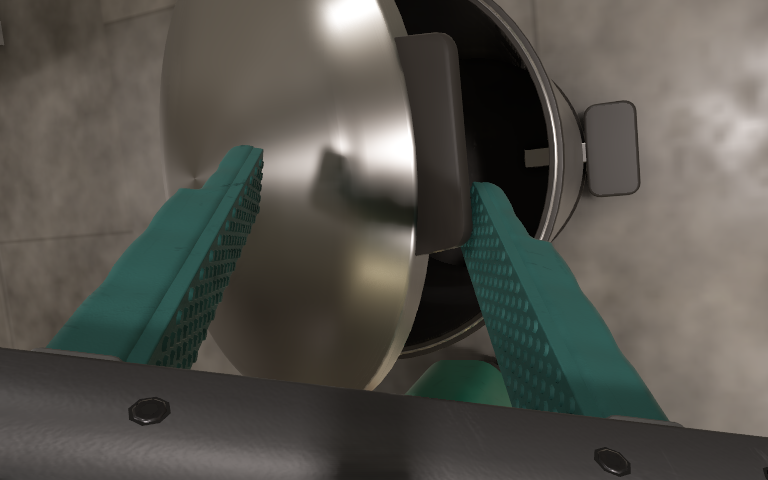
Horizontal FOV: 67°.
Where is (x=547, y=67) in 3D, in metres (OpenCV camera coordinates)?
(0.180, -0.190, 0.639)

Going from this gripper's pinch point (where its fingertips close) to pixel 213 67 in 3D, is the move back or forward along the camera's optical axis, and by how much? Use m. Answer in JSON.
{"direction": "forward", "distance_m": 0.046}

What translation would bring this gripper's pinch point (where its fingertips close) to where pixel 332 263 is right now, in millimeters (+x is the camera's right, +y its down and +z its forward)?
(-13, 25, 11)

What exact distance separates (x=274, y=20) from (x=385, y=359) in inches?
5.50

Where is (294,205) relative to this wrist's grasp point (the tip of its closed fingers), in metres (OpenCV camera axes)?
(-0.028, 0.002, 0.018)

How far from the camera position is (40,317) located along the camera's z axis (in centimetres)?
97.6

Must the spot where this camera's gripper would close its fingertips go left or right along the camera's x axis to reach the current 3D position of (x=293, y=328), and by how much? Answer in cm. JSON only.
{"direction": "left", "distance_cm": 3.2}

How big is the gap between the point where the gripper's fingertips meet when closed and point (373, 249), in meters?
0.02

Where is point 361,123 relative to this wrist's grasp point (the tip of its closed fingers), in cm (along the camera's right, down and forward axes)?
(-0.1, -2.5, -0.5)

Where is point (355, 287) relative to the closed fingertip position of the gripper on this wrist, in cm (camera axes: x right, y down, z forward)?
(-0.4, 3.4, 1.0)

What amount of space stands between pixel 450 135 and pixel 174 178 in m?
0.18

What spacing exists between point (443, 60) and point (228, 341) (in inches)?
7.63

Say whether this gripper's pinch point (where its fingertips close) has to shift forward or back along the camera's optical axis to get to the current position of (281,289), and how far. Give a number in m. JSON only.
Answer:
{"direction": "forward", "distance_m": 0.036}

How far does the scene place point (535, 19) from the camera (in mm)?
637

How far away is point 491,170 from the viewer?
2.126ft

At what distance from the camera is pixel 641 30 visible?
60.2 cm

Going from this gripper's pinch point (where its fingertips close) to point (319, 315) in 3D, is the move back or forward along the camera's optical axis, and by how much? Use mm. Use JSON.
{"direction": "forward", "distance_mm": 24}

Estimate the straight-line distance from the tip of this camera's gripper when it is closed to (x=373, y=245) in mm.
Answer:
18

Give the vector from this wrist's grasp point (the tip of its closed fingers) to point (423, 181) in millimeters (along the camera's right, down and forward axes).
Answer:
(20, -4, -8)

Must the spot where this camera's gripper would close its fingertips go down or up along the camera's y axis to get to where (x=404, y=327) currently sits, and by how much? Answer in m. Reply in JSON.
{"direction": "down", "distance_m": 0.050}
